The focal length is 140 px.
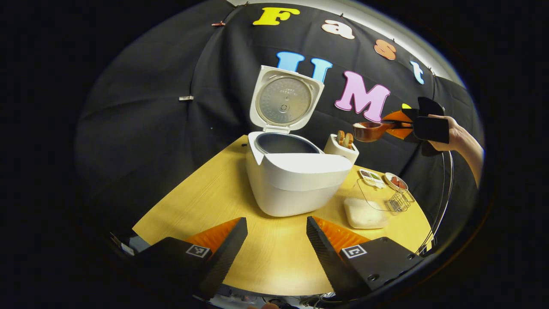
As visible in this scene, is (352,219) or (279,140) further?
(279,140)

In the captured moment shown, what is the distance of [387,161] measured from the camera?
30.97 inches

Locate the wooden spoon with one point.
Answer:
[369,131]

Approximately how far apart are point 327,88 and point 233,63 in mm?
586

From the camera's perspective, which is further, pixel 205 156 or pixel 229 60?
pixel 205 156

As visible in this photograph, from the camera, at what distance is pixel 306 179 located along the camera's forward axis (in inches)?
10.01

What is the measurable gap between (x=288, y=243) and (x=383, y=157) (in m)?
0.95

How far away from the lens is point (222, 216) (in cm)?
30.5

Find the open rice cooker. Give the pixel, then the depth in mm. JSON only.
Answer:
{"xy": [296, 180], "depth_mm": 250}

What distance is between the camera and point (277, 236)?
0.28m

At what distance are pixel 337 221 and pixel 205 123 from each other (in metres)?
0.90

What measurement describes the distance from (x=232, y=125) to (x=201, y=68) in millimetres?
506

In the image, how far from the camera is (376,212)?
1.200ft

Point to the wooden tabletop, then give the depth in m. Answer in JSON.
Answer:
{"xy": [206, 193], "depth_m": 0.361}

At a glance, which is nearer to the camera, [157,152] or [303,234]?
[303,234]

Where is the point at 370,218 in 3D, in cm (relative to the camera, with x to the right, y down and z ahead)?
(31.7, 23.1, 33.2)

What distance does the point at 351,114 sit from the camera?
0.70 metres

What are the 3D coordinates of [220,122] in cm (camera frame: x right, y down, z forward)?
(-34.4, -24.6, 78.6)

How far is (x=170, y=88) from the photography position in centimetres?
48.6

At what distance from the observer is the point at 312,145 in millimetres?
462
